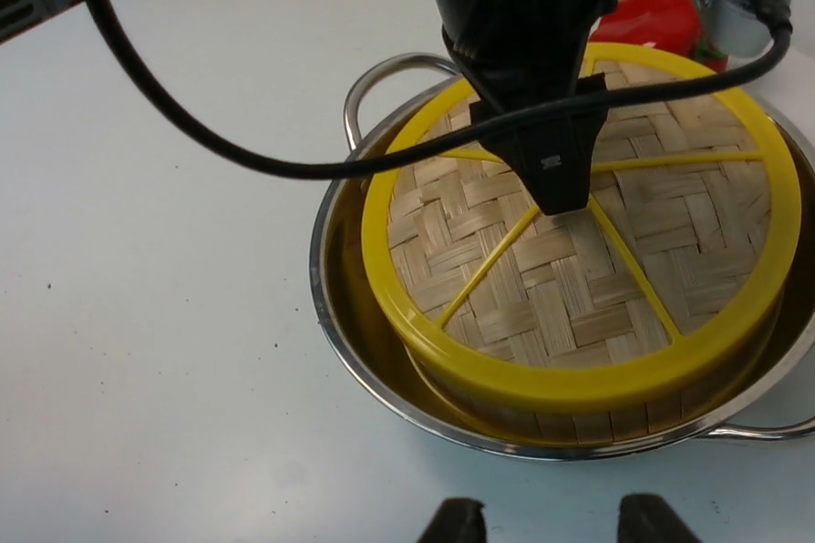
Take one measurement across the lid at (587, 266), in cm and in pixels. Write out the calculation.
Actual size ≈ 20.8 cm
Opposite edges: (388, 317), (798, 212)
Apparent size = √((798 − 388)² + (317 − 212)²) = 423 px
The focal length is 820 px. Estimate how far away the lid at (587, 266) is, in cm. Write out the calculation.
Depth = focal length × actual size ÷ apparent size = 820 × 20.8 ÷ 423 = 40.3 cm
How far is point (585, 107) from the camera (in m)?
0.334
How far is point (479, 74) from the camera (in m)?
0.325
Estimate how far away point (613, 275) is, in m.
0.397
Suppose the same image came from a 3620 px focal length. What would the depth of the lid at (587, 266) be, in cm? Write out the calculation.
Depth = focal length × actual size ÷ apparent size = 3620 × 20.8 ÷ 423 = 178.0 cm
